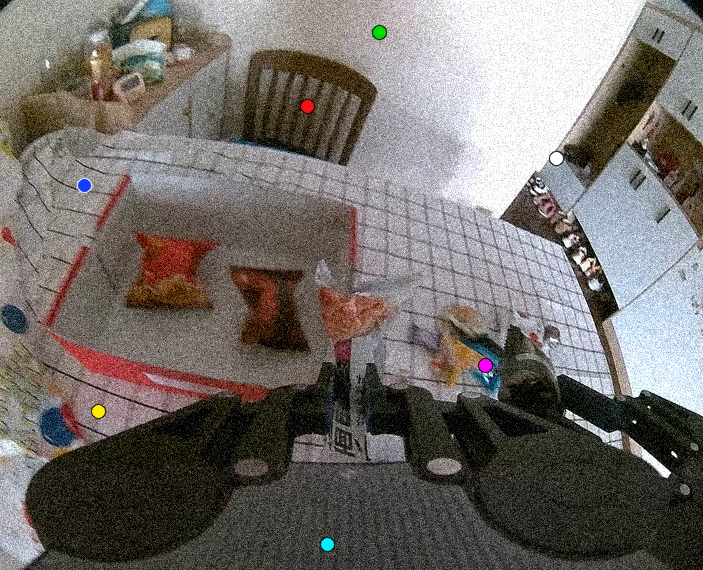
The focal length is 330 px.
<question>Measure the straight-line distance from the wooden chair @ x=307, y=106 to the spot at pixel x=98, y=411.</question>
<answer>In the real scene, the wooden chair @ x=307, y=106 and the spot at pixel x=98, y=411 are separated by 104.6 cm, point to point.</answer>
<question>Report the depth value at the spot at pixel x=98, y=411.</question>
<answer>Looking through the camera, the spot at pixel x=98, y=411 is about 24.5 cm away.</answer>
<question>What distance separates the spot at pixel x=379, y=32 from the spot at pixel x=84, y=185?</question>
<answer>Measured point to point, the spot at pixel x=379, y=32 and the spot at pixel x=84, y=185 are 90.5 cm apart.</answer>
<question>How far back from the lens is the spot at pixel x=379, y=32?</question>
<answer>The distance from the camera to the spot at pixel x=379, y=32 is 77.3 cm.</answer>
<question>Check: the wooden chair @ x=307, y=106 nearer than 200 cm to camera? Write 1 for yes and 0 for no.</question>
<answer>1</answer>
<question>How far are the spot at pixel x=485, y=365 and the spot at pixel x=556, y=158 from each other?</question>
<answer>Measured point to point, the spot at pixel x=485, y=365 and the spot at pixel x=556, y=158 are 283.5 cm apart.</answer>
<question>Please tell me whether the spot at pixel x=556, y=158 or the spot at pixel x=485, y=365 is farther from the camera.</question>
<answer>Of the spot at pixel x=556, y=158 and the spot at pixel x=485, y=365, the one sitting further away is the spot at pixel x=556, y=158.</answer>
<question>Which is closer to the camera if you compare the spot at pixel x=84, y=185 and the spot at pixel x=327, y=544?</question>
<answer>Of the two, the spot at pixel x=84, y=185 and the spot at pixel x=327, y=544, the one nearest the camera is the spot at pixel x=327, y=544.</answer>
